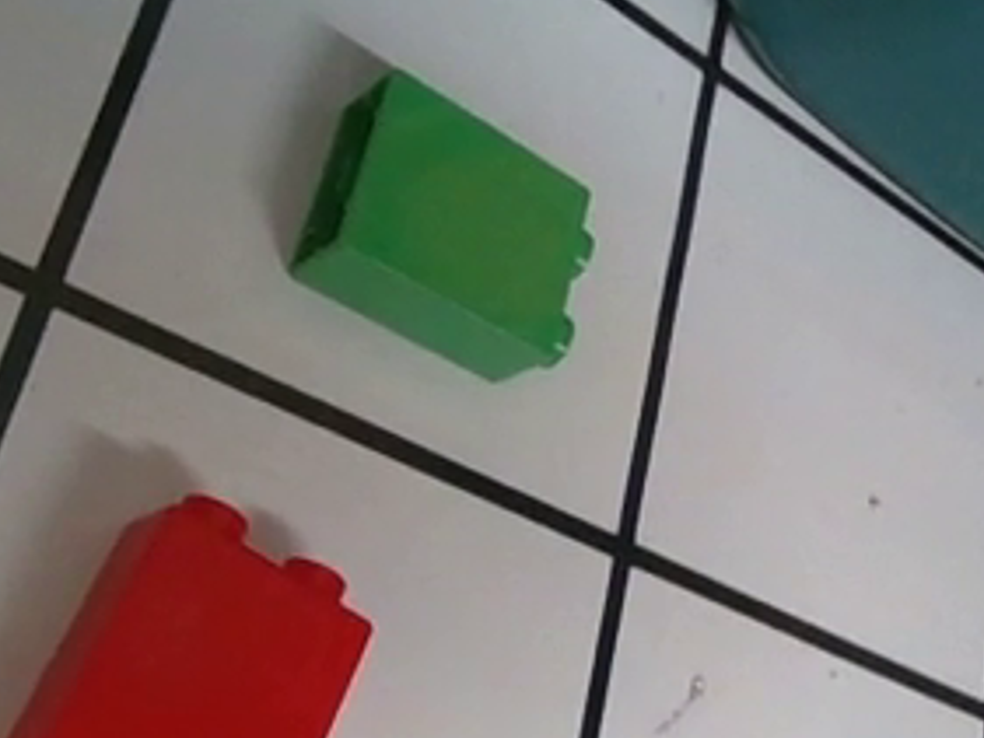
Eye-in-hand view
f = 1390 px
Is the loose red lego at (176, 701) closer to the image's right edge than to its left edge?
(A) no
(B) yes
A

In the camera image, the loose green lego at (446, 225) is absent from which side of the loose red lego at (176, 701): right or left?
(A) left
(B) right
A

